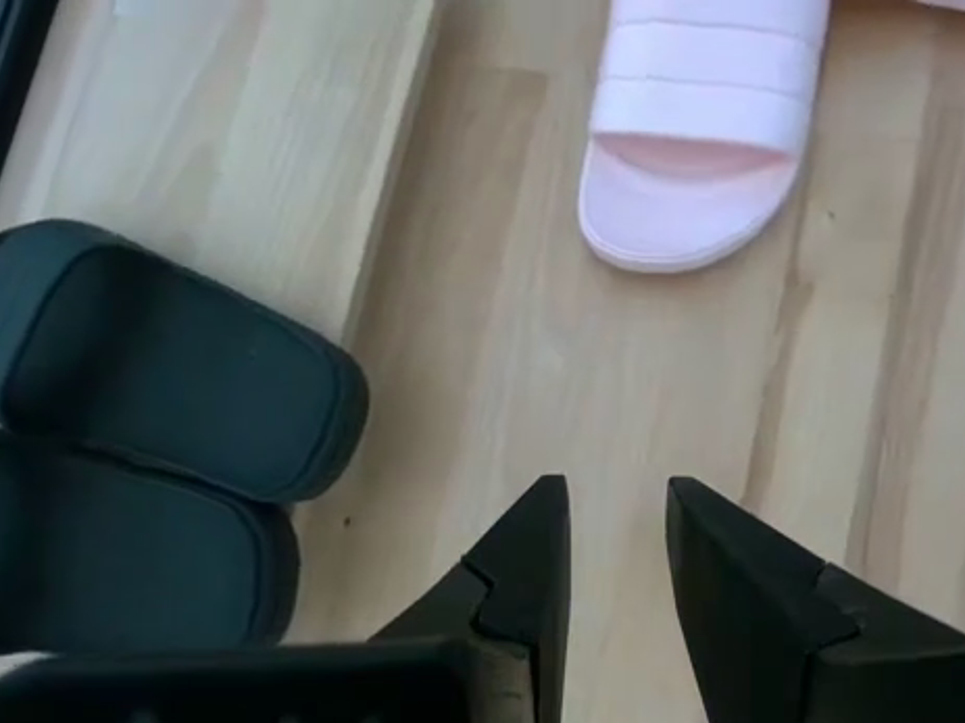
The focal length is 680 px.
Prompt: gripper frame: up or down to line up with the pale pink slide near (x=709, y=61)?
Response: up

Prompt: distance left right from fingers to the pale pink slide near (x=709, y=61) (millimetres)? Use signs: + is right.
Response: 56

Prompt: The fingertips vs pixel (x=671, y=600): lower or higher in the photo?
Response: higher

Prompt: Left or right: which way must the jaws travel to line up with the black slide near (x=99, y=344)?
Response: left

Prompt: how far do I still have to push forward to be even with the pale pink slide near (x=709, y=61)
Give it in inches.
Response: 8.9

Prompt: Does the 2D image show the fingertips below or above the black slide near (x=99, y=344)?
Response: below

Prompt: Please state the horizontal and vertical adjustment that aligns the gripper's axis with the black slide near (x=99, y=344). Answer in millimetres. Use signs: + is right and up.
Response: -212, -30

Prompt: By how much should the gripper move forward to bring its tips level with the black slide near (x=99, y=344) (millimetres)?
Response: 186

